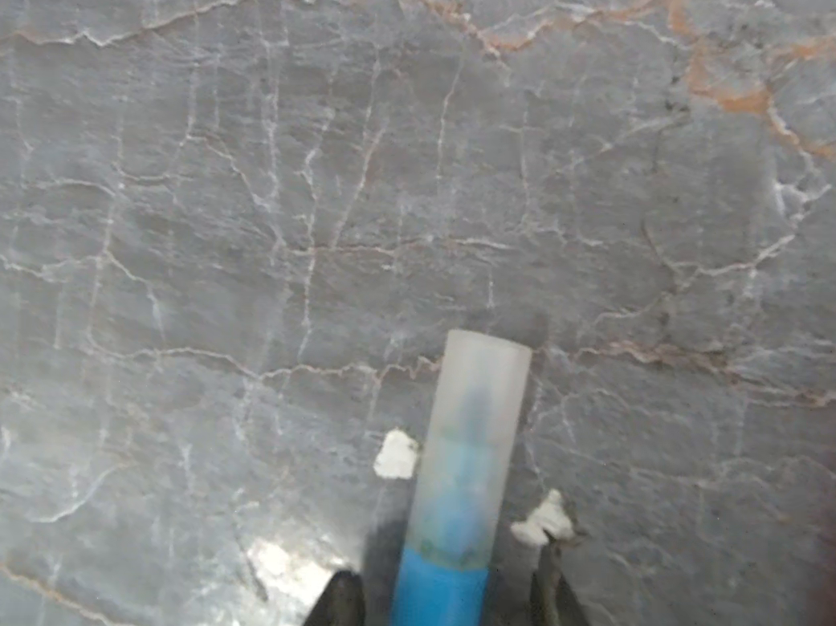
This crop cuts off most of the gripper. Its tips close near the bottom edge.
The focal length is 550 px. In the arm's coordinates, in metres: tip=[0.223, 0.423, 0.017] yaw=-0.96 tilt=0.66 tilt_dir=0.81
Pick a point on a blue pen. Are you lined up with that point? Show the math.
Blue pen: pixel (460, 483)
Where the gripper would land if it went straight down: (434, 603)
Error right in the image ≈ 0.005 m
Error up in the image ≈ 0.020 m
Image right, in the arm's axes = (cos(yaw), sin(yaw)) = (cos(-0.96), sin(-0.96)) = (0.574, -0.819)
Image up, in the arm's axes = (-sin(yaw), cos(yaw)) = (0.819, 0.574)
Move = error right × image right + error up × image up = 0.005 × (0.574, -0.819) + 0.020 × (0.819, 0.574) = (0.019, 0.007) m
Target = tip + move = (0.223, 0.423) + (0.019, 0.007) = (0.242, 0.430) m
Length of the move = √(0.019² + 0.007²) = 0.02025 m
Lined up (within 0.02 m)? 0.02025 ≥ 0.02, so no
